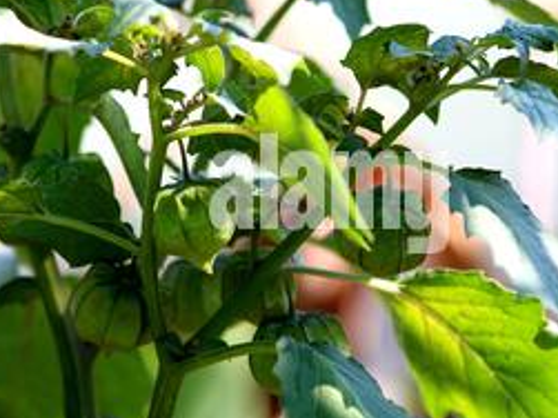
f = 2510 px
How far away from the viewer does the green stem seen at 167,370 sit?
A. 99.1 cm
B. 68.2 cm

B

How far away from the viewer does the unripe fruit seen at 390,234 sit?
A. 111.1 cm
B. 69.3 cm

B

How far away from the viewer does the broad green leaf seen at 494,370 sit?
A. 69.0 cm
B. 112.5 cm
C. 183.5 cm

A

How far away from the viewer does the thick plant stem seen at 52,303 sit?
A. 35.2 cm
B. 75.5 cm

B

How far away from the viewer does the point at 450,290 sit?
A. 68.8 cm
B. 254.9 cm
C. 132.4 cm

A

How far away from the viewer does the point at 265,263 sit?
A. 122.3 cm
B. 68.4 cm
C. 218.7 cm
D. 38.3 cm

B

